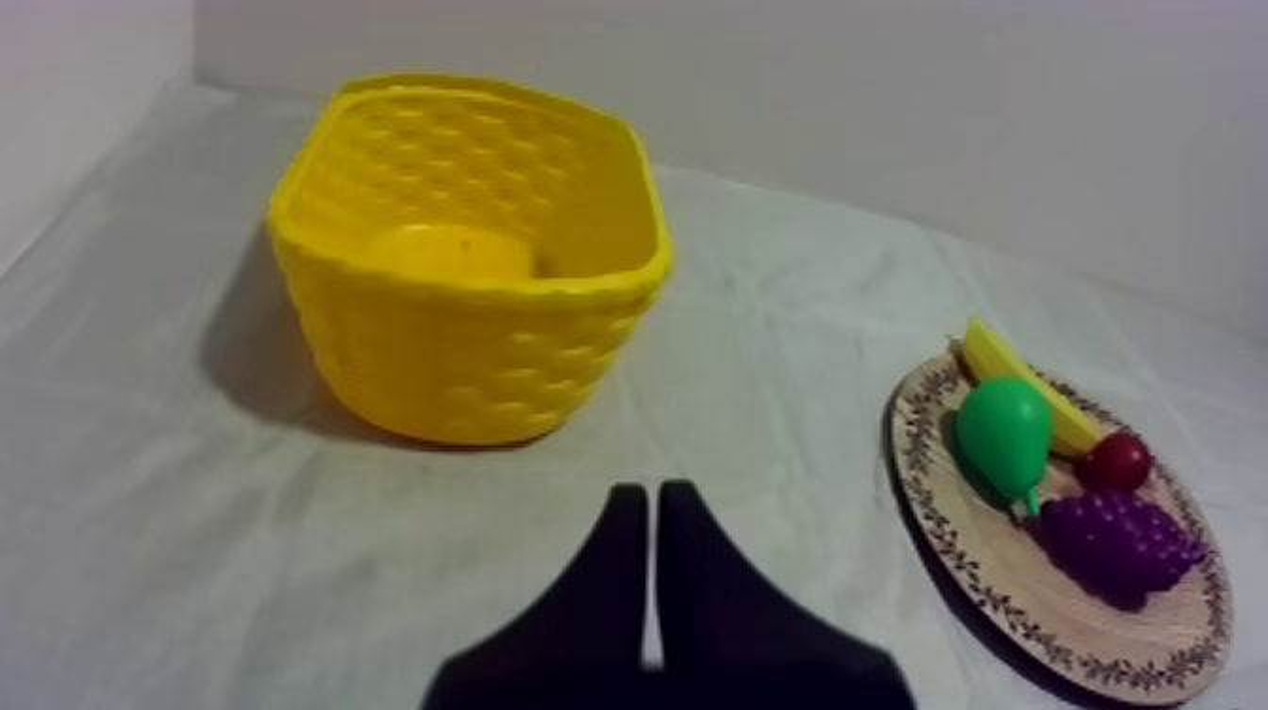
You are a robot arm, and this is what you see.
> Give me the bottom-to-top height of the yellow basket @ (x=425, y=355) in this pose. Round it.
Its top is 11 cm up.
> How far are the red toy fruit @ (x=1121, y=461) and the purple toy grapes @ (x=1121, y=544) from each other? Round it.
They're about 10 cm apart.
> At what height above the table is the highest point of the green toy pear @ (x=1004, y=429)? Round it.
Its top is 5 cm up.
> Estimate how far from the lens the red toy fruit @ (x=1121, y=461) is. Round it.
I'd estimate 45 cm.
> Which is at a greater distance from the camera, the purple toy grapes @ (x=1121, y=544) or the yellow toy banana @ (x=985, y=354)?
Farther: the yellow toy banana
